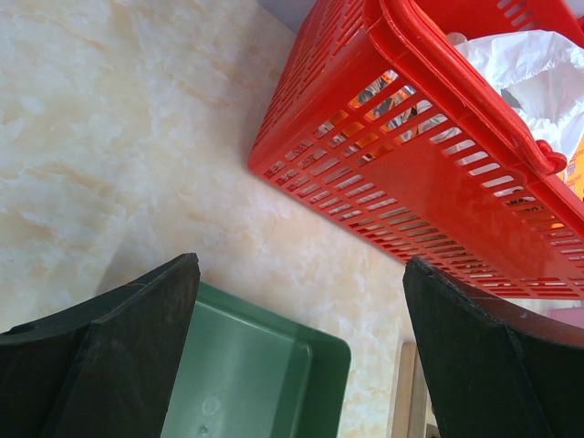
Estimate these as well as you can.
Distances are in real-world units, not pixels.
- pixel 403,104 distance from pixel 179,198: 213 mm
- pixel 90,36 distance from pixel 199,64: 103 mm
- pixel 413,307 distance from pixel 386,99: 140 mm
